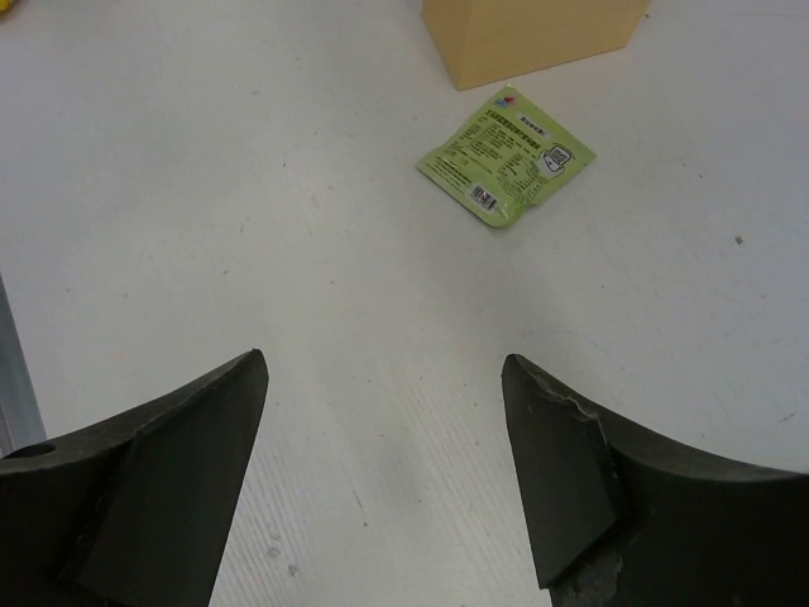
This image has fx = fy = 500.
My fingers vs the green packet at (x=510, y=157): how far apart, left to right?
My estimate is 8.1 centimetres right.

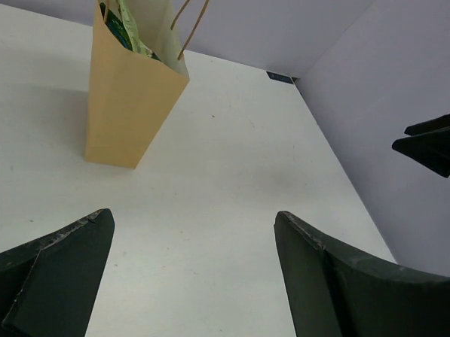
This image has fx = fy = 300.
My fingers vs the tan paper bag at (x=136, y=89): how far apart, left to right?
My estimate is 7.7 centimetres left.

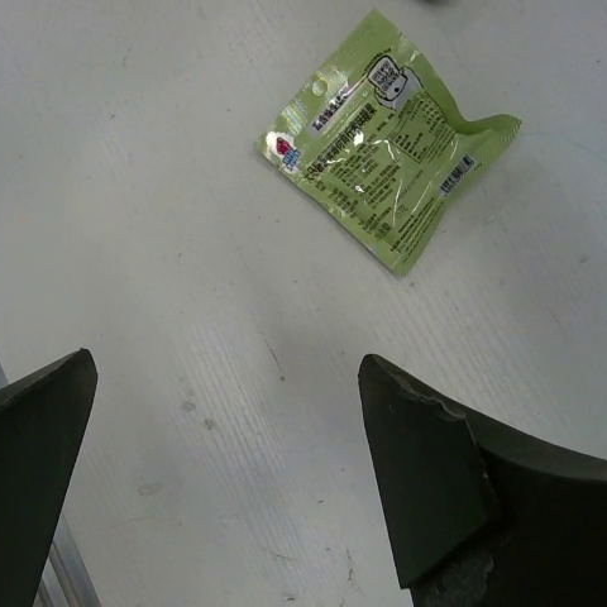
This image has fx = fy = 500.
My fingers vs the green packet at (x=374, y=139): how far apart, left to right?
My estimate is 7.1 centimetres right.

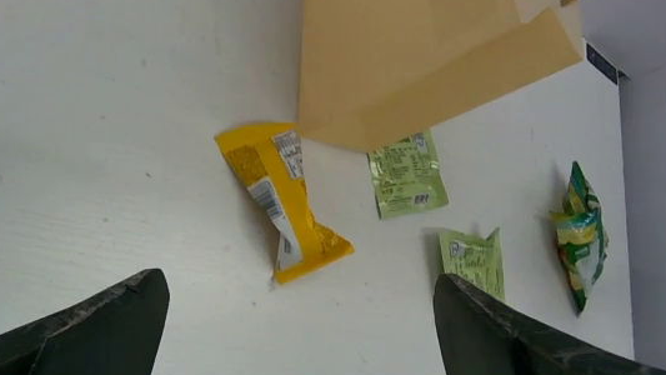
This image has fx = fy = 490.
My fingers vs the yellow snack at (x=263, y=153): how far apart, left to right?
My estimate is 3.6 centimetres left.

